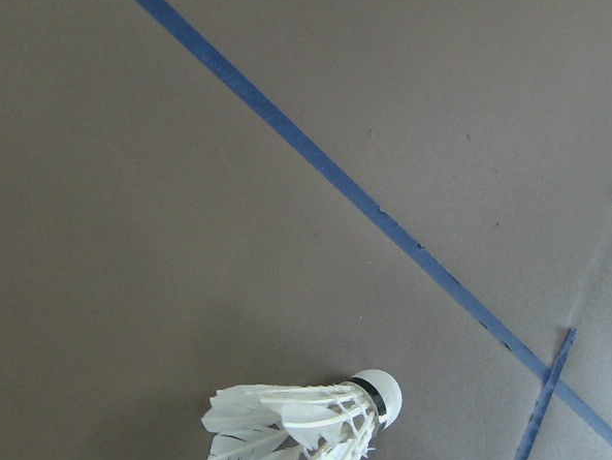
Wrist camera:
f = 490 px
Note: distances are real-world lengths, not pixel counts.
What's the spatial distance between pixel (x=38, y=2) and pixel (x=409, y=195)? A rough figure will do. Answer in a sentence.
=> The vector from pixel (x=38, y=2) to pixel (x=409, y=195) has a length of 19 cm.
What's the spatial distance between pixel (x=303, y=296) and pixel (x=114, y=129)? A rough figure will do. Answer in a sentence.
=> The vector from pixel (x=303, y=296) to pixel (x=114, y=129) has a length of 11 cm.
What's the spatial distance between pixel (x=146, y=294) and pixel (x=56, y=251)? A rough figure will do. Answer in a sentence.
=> The vector from pixel (x=146, y=294) to pixel (x=56, y=251) has a length of 4 cm.
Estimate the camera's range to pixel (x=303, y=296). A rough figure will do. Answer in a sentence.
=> Looking through the camera, pixel (x=303, y=296) is about 24 cm away.
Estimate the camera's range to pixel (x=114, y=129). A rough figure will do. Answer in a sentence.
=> Pixel (x=114, y=129) is at a depth of 20 cm.
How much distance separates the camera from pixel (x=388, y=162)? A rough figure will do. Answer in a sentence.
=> Looking through the camera, pixel (x=388, y=162) is about 27 cm away.
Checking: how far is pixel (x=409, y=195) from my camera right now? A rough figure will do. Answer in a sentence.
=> The distance from the camera to pixel (x=409, y=195) is 27 cm.
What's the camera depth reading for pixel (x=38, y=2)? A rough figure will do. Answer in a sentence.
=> Seen from the camera, pixel (x=38, y=2) lies at a depth of 19 cm.
